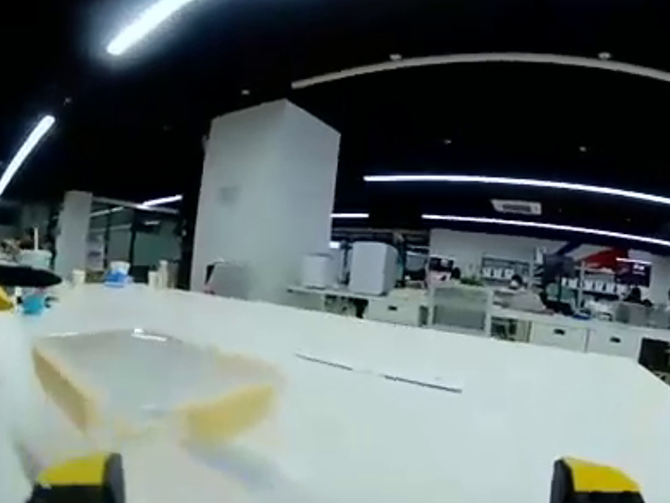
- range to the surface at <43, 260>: 0.693 metres
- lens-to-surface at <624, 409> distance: 0.367 metres
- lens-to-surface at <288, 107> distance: 3.422 metres
